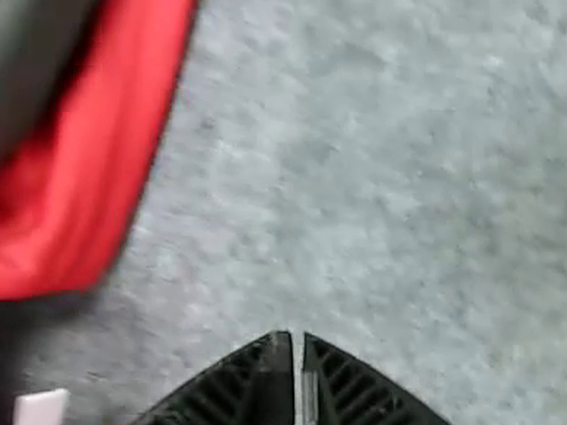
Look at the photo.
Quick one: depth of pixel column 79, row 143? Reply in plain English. Judging by eye, pixel column 79, row 143 is 17.6 cm from the camera.
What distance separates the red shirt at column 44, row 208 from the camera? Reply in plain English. The distance between the lens and the red shirt at column 44, row 208 is 17.5 cm.
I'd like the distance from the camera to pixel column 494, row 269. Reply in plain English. The camera is separated from pixel column 494, row 269 by 18.3 cm.
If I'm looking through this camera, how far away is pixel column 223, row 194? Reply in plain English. Pixel column 223, row 194 appears at a camera distance of 18.8 cm.
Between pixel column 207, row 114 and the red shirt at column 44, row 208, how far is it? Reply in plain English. As the crow flies, the red shirt at column 44, row 208 to pixel column 207, row 114 is 5.0 cm.
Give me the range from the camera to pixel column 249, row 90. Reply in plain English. In this image, the depth of pixel column 249, row 90 is roughly 18.6 cm.
